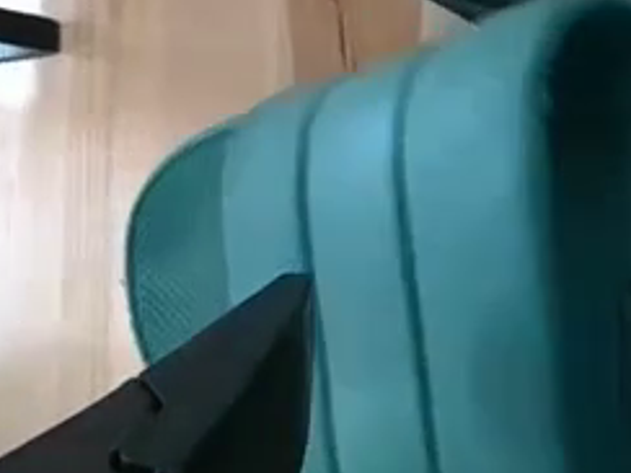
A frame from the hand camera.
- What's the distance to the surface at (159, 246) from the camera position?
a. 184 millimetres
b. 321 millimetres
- a
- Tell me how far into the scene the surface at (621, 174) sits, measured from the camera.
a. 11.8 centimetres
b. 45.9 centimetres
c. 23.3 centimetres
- a
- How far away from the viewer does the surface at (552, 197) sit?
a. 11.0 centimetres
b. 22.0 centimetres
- a
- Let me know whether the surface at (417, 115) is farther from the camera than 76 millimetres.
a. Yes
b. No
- a
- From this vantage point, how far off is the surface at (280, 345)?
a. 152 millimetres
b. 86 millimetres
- b
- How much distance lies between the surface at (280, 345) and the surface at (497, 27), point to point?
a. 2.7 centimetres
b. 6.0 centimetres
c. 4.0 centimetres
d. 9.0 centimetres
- b
